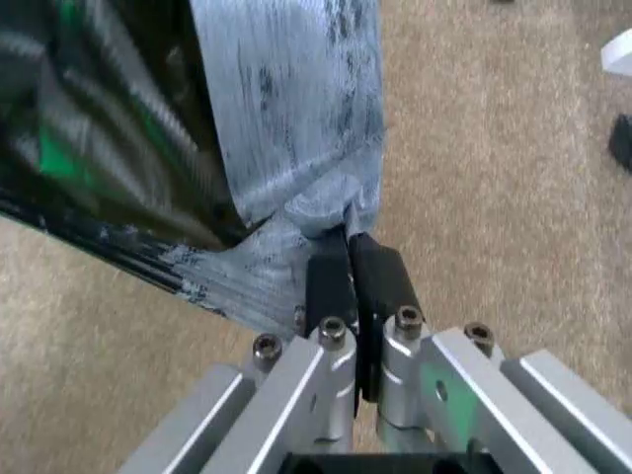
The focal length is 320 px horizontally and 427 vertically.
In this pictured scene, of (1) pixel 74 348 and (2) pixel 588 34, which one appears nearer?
(1) pixel 74 348

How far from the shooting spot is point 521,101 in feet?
1.249

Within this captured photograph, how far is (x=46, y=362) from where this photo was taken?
0.294 meters

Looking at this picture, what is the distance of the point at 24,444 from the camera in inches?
10.87

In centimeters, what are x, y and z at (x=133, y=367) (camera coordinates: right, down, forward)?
(-16.4, 9.0, 29.6)

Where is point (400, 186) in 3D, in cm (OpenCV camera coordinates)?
(9.6, -4.2, 34.6)

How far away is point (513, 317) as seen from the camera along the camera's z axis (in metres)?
0.317

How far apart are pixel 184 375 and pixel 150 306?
0.061 m

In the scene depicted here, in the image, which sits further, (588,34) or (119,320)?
(588,34)

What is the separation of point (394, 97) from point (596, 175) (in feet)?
0.786

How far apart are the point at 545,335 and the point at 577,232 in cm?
9.9

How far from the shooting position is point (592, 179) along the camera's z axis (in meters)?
0.360

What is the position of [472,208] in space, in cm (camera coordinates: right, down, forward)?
(17.3, -2.3, 34.4)

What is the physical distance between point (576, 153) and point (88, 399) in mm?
545

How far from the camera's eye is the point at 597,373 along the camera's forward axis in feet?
1.002

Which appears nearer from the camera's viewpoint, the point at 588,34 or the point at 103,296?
the point at 103,296

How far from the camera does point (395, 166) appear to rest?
0.352 m

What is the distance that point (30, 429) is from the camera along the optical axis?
279 millimetres

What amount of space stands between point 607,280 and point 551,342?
0.285 feet

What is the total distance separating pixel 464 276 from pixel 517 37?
25.7cm

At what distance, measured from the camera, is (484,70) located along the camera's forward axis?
1.275ft
